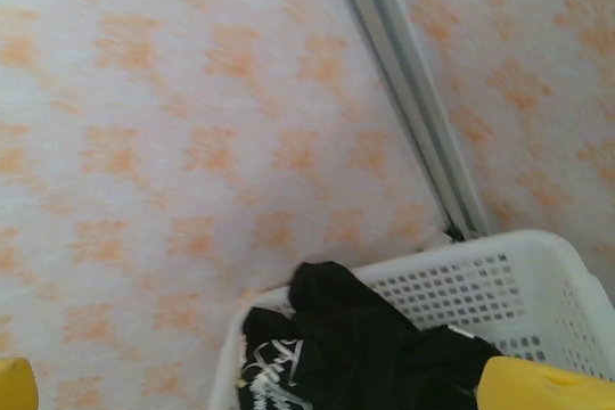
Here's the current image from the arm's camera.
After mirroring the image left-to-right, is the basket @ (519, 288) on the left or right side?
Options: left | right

left

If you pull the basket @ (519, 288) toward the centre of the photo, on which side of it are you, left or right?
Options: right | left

left

